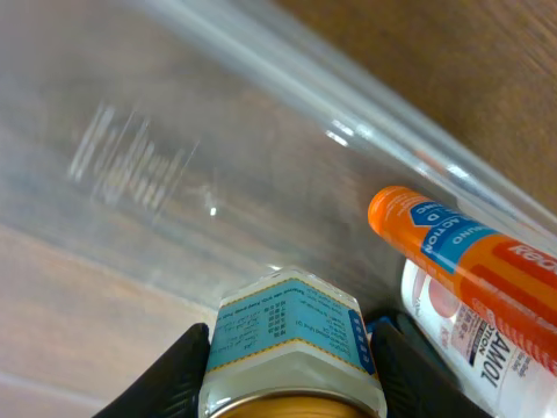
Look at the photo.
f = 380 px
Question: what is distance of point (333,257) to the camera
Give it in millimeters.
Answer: Roughly 204 mm

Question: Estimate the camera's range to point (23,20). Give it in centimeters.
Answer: Roughly 14.8 cm

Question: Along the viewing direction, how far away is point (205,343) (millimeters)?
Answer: Roughly 89 mm

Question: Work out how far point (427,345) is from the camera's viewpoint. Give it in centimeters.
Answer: Roughly 18.4 cm

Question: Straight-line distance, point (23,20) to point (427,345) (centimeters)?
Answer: Roughly 22.5 cm

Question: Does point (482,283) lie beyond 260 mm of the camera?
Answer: No

